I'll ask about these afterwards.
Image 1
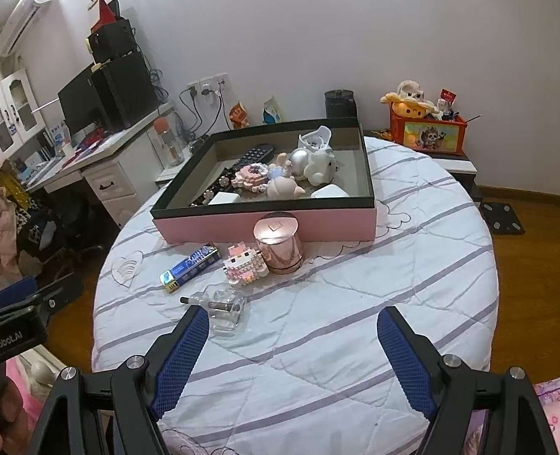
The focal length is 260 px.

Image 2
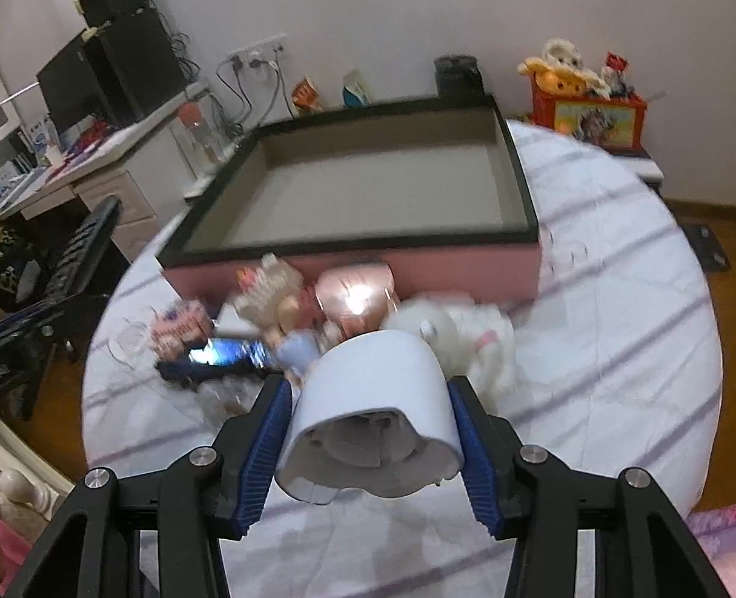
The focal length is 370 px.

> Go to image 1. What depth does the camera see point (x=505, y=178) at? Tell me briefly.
From where the picture was taken, point (x=505, y=178) is about 1.101 meters away.
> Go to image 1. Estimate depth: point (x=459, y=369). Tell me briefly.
Point (x=459, y=369) has a depth from the camera of 0.058 meters.
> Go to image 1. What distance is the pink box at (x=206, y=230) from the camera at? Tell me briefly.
The distance between the lens and the pink box at (x=206, y=230) is 0.313 meters.
